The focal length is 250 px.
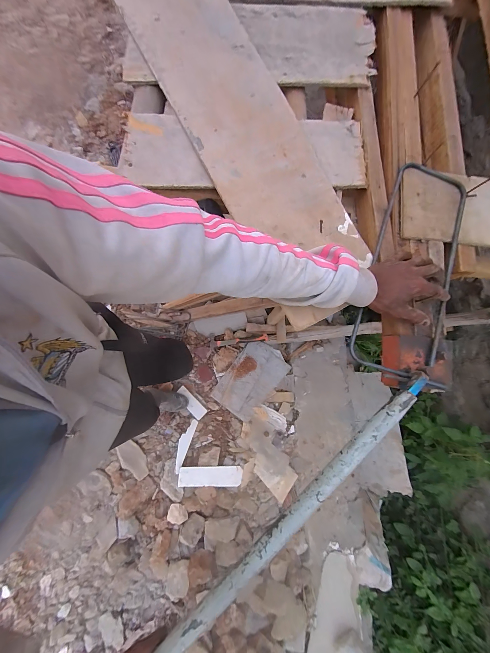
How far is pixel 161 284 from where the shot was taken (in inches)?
9.17

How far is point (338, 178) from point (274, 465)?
4.321 ft

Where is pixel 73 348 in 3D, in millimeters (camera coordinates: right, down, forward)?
(-165, 21, 236)

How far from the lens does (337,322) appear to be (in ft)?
4.81

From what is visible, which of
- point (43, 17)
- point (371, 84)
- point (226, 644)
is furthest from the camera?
point (43, 17)

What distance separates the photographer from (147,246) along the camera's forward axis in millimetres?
214

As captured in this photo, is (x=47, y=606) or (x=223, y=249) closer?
(x=223, y=249)

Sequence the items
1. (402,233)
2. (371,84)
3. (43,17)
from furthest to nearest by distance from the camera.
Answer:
(43,17), (371,84), (402,233)

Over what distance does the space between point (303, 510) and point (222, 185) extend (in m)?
0.55

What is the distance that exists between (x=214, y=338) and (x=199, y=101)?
1062 mm

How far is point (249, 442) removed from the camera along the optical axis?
1332mm

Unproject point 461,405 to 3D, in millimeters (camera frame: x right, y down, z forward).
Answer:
(1265, 463, 1433)

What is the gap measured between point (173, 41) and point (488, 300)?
171.5 cm

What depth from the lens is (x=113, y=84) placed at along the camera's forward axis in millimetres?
1440

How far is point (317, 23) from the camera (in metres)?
0.54

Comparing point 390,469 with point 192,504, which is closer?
point 192,504

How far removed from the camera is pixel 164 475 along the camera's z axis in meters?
1.28

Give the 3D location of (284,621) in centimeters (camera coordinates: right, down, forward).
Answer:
(17.8, 133.1, 110.7)

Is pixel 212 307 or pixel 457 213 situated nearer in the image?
pixel 457 213

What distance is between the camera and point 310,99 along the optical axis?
21.11 inches

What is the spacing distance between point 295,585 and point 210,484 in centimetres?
62.5

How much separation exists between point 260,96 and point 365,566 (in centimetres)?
190.1

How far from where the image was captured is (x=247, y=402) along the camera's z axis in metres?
1.35
